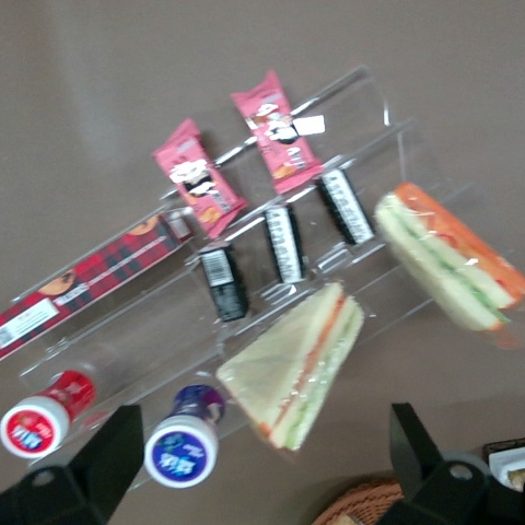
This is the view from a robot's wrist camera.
<question>Moving forward 300 mm along where it's aimed, does the hand stay short of the sandwich at (451, 257)? True or false?</question>
<answer>False</answer>
<question>If the end effector should aim straight at the sandwich at (451, 257), what in-plane move is needed?</question>
<answer>Right: 130 mm and up: 35 mm</answer>
